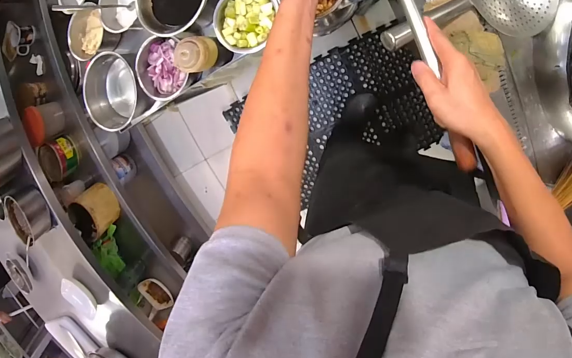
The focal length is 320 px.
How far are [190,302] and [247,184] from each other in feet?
0.487

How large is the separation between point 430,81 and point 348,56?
0.949 meters

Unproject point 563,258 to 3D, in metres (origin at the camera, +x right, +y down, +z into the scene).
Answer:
(0.314, 0.113, 0.264)

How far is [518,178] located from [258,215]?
0.288 m

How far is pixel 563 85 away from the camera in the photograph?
45.8cm

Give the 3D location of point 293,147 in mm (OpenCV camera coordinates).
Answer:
(9, -38, 381)

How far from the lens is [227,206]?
0.341 m

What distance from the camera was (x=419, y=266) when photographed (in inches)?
10.10

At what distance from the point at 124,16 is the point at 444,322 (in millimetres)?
729

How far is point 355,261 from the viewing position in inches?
10.82

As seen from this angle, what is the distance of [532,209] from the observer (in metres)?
0.285

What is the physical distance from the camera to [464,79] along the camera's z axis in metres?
0.295

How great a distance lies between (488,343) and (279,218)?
0.228 m

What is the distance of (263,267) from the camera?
0.269 m

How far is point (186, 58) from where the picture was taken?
17.72 inches

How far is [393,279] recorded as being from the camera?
0.768ft

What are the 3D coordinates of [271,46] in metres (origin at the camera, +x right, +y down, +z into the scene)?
(-0.024, -0.165, 0.383)
